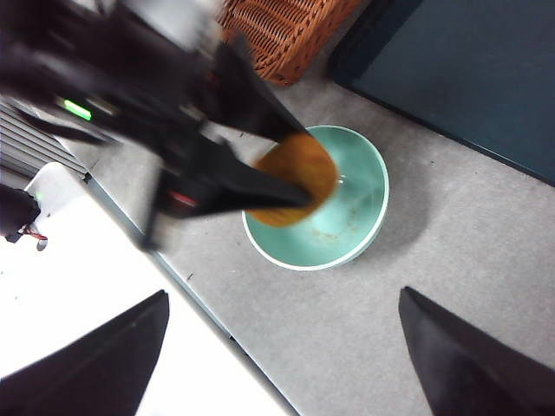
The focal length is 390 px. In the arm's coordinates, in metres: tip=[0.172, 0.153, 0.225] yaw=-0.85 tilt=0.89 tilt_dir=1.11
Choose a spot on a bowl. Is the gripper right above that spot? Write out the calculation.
Bowl: at (340, 230)
Spot straight below the gripper: (398, 351)
Offset right in the image ≈ -0.035 m
Offset up in the image ≈ 0.099 m
Image right, in the arm's axes = (cos(yaw), sin(yaw)) = (cos(-0.85), sin(-0.85)) = (0.660, -0.751)
Image up, in the arm's axes = (-sin(yaw), cos(yaw)) = (0.751, 0.660)
Move = offset right × image right + offset up × image up = -0.035 × (0.660, -0.751) + 0.099 × (0.751, 0.660) = (0.051, 0.092) m
New position = tip + move = (0.172, 0.153) + (0.051, 0.092) = (0.223, 0.245) m
Distance to move = √(0.051² + 0.092²) = 0.105 m
Lined up (within 0.02 m)? 0.105 ≥ 0.02, so no
